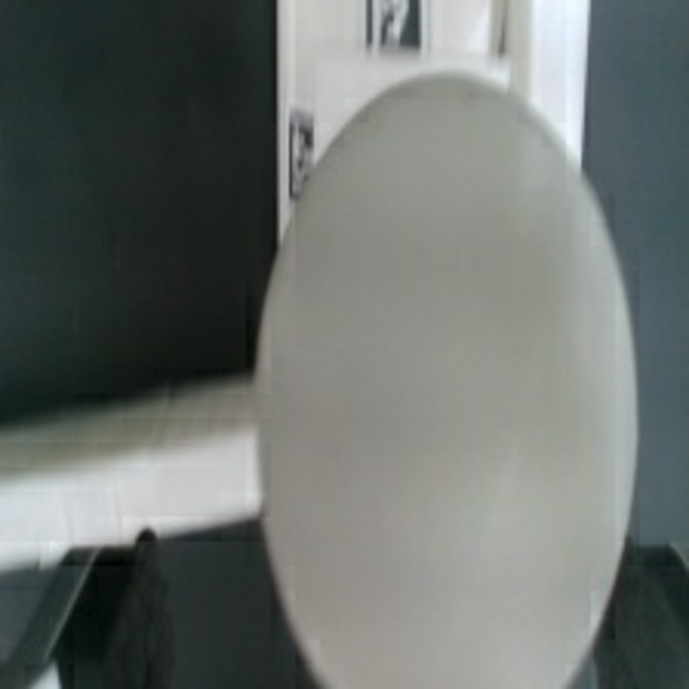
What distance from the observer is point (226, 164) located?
0.671 feet

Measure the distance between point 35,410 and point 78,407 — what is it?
2.0 cm

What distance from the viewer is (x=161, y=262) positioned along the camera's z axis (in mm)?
213

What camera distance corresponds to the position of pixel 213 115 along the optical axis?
0.656ft

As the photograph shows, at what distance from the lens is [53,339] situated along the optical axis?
0.218 m

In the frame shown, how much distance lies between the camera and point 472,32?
0.591 feet

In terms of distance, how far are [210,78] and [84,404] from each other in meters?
0.105

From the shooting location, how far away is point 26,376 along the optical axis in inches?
8.73

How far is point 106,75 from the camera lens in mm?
194

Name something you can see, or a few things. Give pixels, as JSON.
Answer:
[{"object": "bulb", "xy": [432, 370]}]

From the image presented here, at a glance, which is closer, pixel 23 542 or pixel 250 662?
pixel 23 542

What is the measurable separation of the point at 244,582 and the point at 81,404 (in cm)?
9.2

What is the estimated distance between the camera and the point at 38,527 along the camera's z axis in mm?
206

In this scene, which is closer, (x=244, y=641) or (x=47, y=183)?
(x=47, y=183)

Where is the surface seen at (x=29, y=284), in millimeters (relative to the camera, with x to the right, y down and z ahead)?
(-139, -13, 212)

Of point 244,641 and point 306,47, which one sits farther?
point 244,641

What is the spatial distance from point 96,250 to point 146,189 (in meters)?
0.028

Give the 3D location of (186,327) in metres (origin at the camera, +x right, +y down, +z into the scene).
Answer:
(-0.074, -0.003, 0.220)
